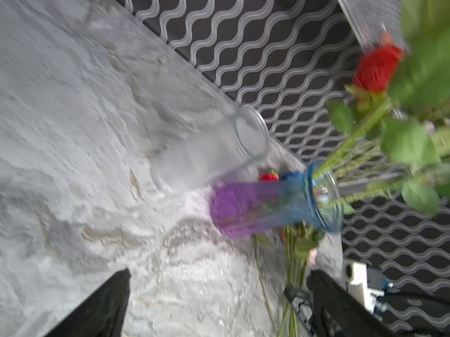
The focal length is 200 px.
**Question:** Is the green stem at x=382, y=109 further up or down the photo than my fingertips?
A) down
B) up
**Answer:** B) up

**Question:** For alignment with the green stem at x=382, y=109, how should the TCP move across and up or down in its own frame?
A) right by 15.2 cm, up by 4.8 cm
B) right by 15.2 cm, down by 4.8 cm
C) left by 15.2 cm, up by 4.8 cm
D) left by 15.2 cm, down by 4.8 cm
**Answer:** A) right by 15.2 cm, up by 4.8 cm

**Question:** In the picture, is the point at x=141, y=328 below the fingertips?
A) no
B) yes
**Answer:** B) yes

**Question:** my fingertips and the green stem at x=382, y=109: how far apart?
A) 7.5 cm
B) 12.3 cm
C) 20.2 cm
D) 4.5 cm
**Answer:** C) 20.2 cm

